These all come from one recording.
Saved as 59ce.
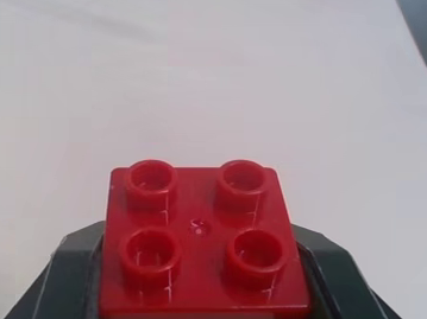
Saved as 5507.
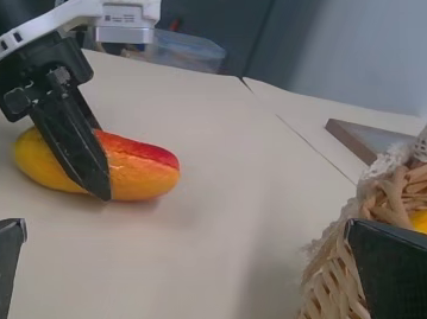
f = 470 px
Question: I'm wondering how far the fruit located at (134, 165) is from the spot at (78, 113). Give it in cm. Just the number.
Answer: 4.9

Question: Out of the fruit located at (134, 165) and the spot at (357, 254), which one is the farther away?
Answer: fruit located at (134, 165)

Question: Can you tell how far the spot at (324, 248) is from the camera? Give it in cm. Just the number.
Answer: 22.4

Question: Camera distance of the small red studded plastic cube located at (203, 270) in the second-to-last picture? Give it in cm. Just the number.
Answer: 7.3

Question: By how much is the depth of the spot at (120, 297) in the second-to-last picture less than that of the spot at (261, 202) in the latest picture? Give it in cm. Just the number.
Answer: 32.2

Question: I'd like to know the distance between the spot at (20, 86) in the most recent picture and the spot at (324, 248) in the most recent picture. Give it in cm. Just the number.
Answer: 18.8

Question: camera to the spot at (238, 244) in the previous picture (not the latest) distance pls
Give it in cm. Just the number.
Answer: 7.4

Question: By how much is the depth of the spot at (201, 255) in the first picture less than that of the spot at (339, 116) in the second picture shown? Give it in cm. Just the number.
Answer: 66.4

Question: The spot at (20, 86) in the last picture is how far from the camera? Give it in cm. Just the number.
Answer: 26.6

